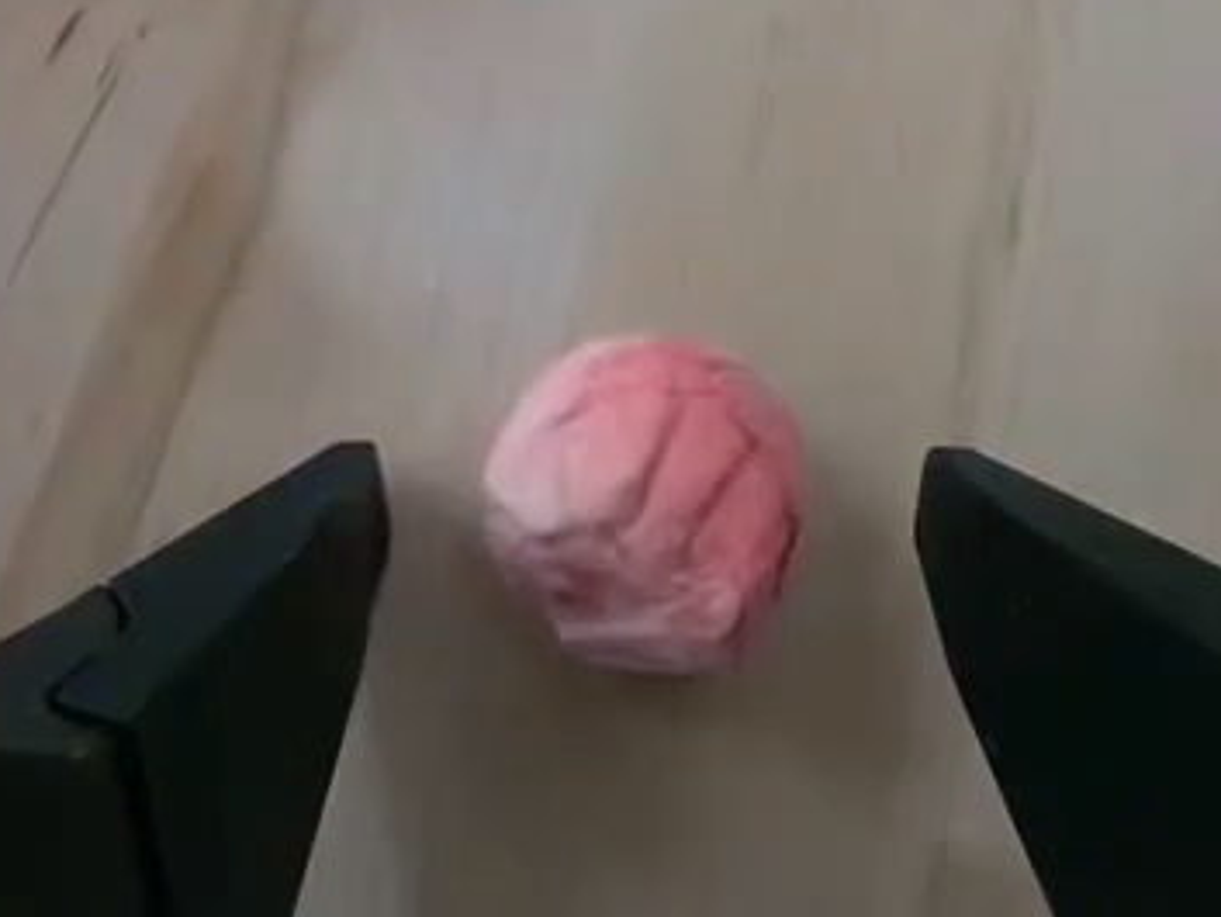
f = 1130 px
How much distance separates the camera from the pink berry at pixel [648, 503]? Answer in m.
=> ~0.088 m
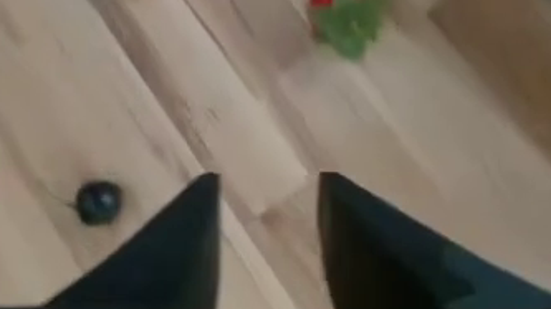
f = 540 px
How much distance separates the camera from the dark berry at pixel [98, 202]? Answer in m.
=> ~0.280 m
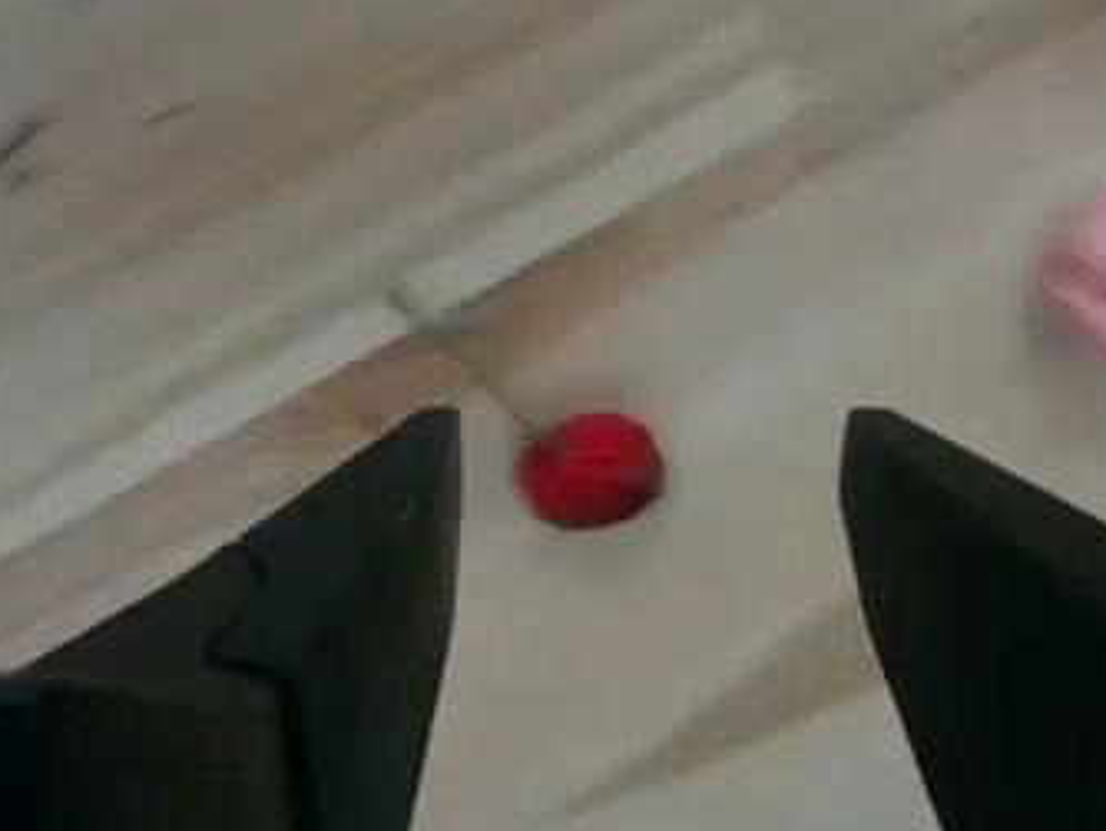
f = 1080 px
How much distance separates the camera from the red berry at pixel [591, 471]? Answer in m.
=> ~0.166 m
